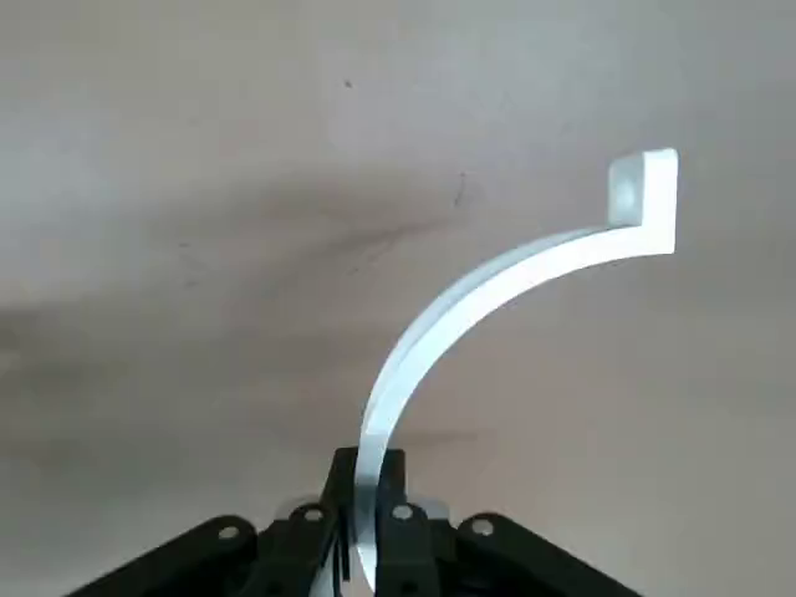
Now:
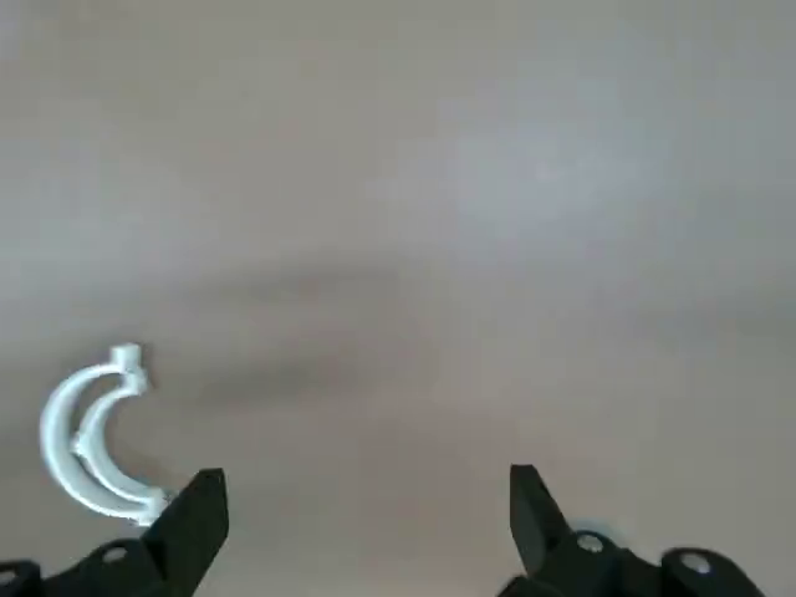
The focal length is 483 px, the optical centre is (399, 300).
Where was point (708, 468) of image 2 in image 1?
[708, 412]
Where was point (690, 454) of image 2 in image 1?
[687, 396]
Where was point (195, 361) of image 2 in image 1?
[16, 309]
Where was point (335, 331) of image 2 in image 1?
[199, 258]
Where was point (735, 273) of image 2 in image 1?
[768, 145]
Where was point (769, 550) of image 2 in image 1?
[775, 501]
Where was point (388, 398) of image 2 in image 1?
[284, 344]
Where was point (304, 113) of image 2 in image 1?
out of view
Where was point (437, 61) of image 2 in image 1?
out of view
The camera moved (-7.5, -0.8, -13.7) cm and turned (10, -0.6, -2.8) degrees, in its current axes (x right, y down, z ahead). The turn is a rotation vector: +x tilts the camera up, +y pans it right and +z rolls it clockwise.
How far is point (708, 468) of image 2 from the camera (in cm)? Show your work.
Same point in image 1: (708, 412)
Lens distortion: small
With the camera's turn undone = (708, 412) rotated by (-10, 0.6, 2.8) degrees = (726, 523)
Shift in y = 523 - 468 = 55 px
Pixels from centre = 523 - 300 = 223 px
Depth = (focal length × move down - pixels from centre × move ahead) / shift = (483 × (-0.8) - 223 × (-13.7)) / 55 = (-386.4 - (-3055.1)) / 55 = 2668.7 / 55 = 48.5 cm
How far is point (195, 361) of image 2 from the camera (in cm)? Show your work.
Same point in image 1: (16, 309)
Lens distortion: small
With the camera's turn undone = (16, 309) rotated by (-10, 0.6, 2.8) degrees = (16, 375)
Shift in x = 16 - 195 = -179 px
Pixels from centre = 16 - 399 = -383 px
Depth = (focal length × move right - pixels from centre × move ahead) / shift = (483 × (-7.5) - (-383) × (-13.7)) / (-179) = (-3622.5 - 5247.1) / (-179) = -8869.6 / (-179) = 49.6 cm
